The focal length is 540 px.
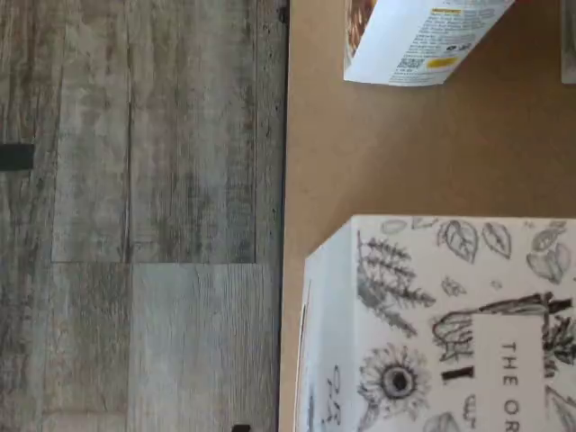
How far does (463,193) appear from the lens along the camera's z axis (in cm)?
30.8

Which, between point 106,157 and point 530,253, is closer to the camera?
point 530,253

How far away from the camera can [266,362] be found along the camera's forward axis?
14.39 inches

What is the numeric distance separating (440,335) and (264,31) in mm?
326

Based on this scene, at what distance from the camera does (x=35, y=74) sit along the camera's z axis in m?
0.38

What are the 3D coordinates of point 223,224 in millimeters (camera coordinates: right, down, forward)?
(-50, -1, 374)

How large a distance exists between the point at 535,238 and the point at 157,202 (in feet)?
0.97

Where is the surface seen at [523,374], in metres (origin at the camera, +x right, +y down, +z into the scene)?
(0.047, 0.031, 0.113)

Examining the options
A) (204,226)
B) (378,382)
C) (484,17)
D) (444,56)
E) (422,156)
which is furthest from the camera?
(204,226)

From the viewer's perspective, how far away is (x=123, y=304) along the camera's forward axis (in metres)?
0.36

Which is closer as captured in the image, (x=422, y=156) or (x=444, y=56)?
(x=444, y=56)

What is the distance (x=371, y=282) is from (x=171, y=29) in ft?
1.07

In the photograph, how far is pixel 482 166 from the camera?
1.019 ft

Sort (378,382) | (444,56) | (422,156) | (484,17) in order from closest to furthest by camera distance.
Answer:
(378,382)
(484,17)
(444,56)
(422,156)

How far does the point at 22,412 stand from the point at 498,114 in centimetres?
34.8

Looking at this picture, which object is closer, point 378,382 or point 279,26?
point 378,382

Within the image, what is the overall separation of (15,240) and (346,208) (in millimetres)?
224

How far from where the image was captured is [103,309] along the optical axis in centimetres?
36.3

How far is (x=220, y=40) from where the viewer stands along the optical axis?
0.39 meters

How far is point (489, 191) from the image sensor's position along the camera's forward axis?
0.31 m

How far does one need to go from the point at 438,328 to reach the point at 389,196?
196 millimetres

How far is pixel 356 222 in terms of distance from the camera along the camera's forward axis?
4.77 inches

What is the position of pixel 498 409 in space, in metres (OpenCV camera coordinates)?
(0.041, 0.037, 0.112)
